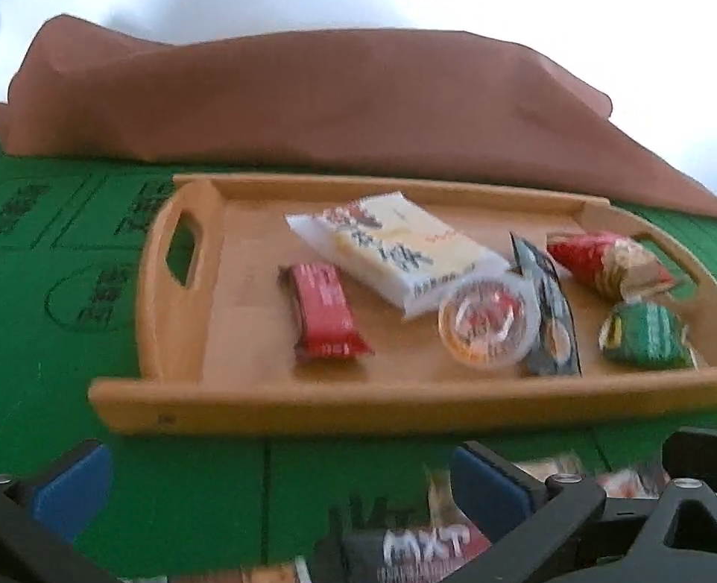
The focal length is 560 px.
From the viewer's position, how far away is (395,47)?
1.886 ft

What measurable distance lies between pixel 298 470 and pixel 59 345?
0.151m

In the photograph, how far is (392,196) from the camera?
38.3cm

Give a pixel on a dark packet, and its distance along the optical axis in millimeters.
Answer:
[406, 549], 176 millimeters

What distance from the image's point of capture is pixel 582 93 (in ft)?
2.467

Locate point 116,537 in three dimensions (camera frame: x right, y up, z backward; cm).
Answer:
(-8.7, -9.1, -17.7)

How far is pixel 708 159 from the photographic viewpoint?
3.682ft

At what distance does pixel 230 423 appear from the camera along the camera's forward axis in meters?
0.219

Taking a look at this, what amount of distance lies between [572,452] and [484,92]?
0.472 m

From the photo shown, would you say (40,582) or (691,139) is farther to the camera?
(691,139)

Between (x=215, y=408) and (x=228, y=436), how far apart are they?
0.022 meters

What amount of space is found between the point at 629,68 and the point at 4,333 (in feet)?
3.877

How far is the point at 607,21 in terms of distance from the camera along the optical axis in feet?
3.130

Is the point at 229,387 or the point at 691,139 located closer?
the point at 229,387

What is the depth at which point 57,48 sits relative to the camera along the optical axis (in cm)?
46.2

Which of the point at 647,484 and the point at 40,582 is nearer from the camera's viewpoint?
the point at 40,582

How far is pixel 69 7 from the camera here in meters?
0.841

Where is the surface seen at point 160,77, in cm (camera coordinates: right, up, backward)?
(-18.7, 21.1, -49.1)
